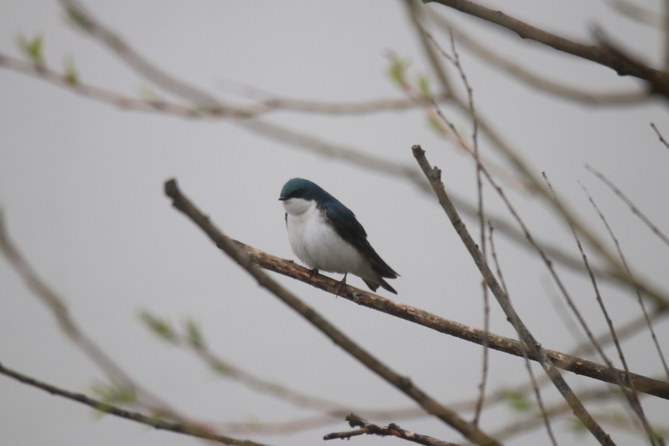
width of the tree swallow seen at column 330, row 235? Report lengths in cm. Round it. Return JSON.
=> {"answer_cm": 6}
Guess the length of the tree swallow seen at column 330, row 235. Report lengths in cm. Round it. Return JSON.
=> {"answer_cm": 13}
